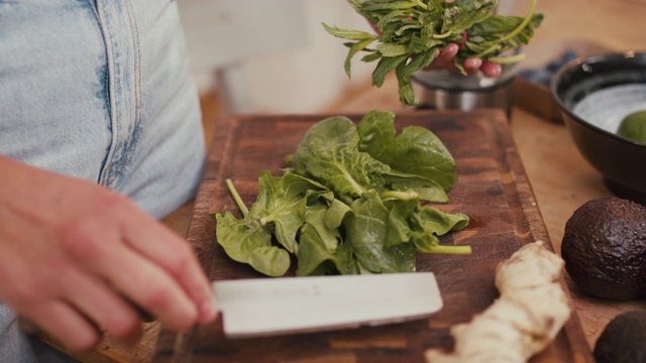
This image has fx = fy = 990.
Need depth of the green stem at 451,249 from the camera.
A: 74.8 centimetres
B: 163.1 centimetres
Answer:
A: 74.8 centimetres
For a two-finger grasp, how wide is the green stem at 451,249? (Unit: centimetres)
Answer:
0.5 centimetres
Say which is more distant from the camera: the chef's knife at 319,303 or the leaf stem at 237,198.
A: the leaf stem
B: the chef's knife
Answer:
A: the leaf stem
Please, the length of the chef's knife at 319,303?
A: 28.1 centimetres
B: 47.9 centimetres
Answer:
A: 28.1 centimetres
